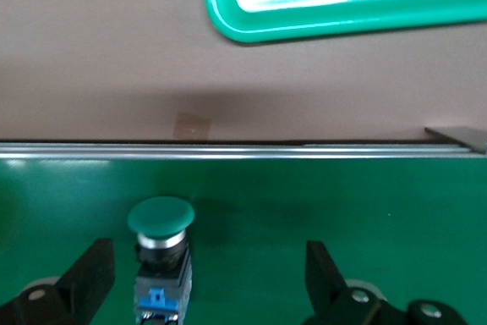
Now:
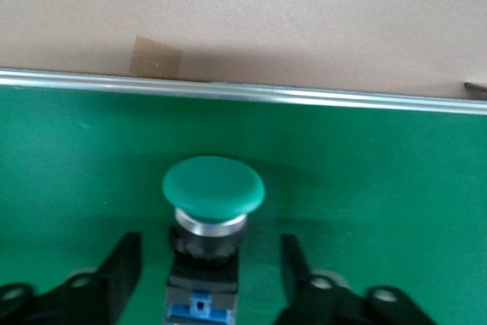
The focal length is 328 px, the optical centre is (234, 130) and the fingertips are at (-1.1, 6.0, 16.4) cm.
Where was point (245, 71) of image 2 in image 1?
[258, 130]
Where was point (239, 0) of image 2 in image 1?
[249, 82]
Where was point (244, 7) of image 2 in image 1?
[253, 86]
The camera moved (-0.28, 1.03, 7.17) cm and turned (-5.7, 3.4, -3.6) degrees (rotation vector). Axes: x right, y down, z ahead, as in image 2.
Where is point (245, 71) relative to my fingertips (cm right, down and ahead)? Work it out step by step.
Match in image 1: (258, 130)
Lens distortion: small
Corrected for the turn = (258, 130) rotated by (5.7, -3.4, 3.6) degrees = (240, 98)
Parallax in y = 98 - 71 = 27 px
Pixels from centre = 98 - 130 = -32 px
Depth = (focal length · move down - pixels from centre · move ahead) / parallax = (328 · 1.03 - (-32) · 7.17) / 27 = (337.84 - (-229.44)) / 27 = 567.28 / 27 = 21.0 cm
Right of the camera = (x - centre x) · depth / focal length = (245 - 234) · 21.0 / 328 = 0.7 cm
Down from the camera = (y - centre y) · depth / focal length = (71 - 130) · 21.0 / 328 = -3.8 cm
From the fingertips = (right, down, depth) - fingertips = (0.7, -3.8, 21.0) - (-1.1, 6.0, 16.4) = (1.8, -9.8, 4.6) cm
Would closing now pinch that exact spot? no
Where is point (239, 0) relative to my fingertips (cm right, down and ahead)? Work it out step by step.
Match in image 1: (249, 82)
Lens distortion: small
Corrected for the turn = (249, 82) rotated by (5.7, -3.4, 3.6) degrees = (234, 49)
Parallax in y = 49 - 0 = 49 px
Pixels from centre = 49 - 130 = -81 px
Depth = (focal length · move down - pixels from centre · move ahead) / parallax = (328 · 1.03 - (-81) · 7.17) / 49 = (337.84 - (-580.77)) / 49 = 918.61 / 49 = 18.7 cm
Right of the camera = (x - centre x) · depth / focal length = (239 - 234) · 18.7 / 328 = 0.3 cm
Down from the camera = (y - centre y) · depth / focal length = (0 - 130) · 18.7 / 328 = -7.4 cm
From the fingertips = (right, down, depth) - fingertips = (0.3, -7.4, 18.7) - (-1.1, 6.0, 16.4) = (1.4, -13.4, 2.3) cm
Would closing now pinch that exact spot? no
